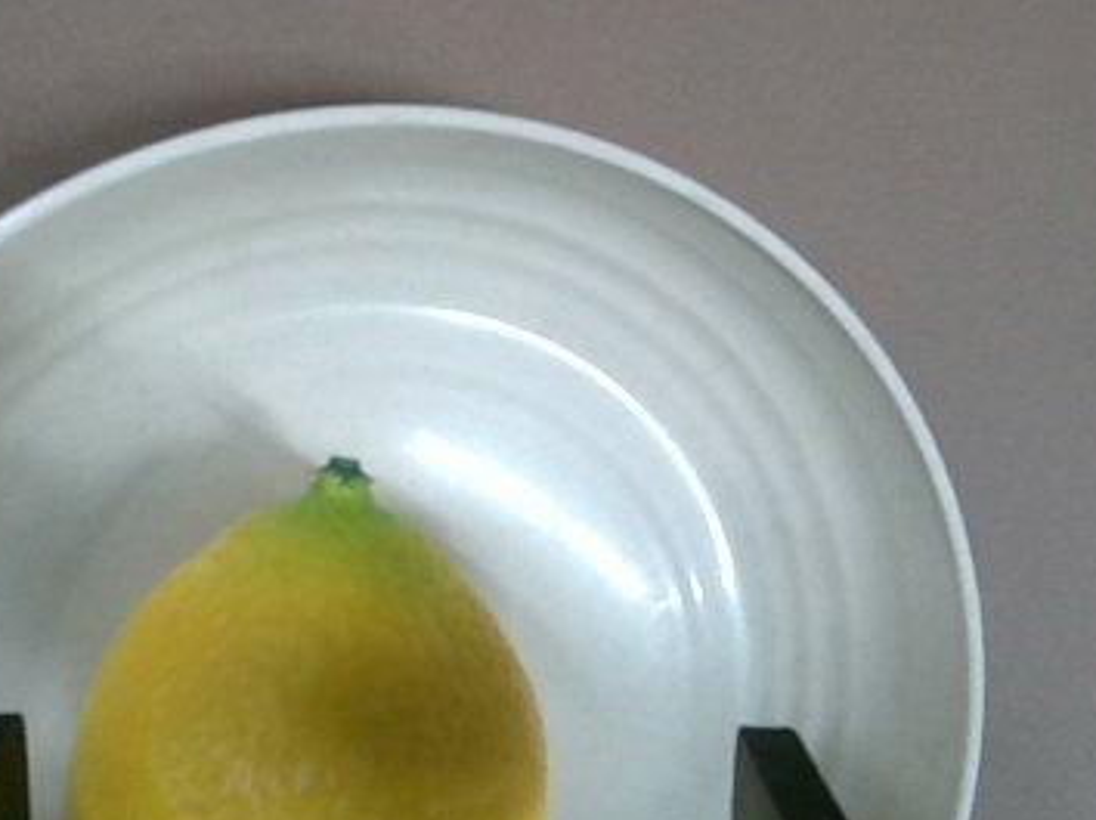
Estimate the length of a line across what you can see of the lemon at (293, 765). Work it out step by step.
Actual size ~ 5.9 cm
Edges: (72, 765), (546, 765)
Size in pixels = 546 - 72 = 474 px
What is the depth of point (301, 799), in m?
0.13
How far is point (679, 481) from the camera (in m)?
0.19
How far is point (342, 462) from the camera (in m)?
0.17
